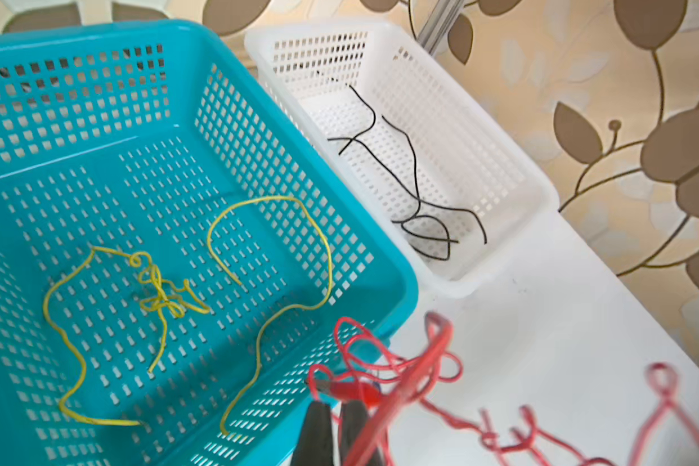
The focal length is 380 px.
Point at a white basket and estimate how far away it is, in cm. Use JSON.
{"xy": [475, 172], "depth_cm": 51.4}
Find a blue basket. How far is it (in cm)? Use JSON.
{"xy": [40, 144], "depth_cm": 34.4}
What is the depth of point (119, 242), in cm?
34.2
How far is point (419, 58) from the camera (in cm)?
53.3
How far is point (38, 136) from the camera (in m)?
0.340
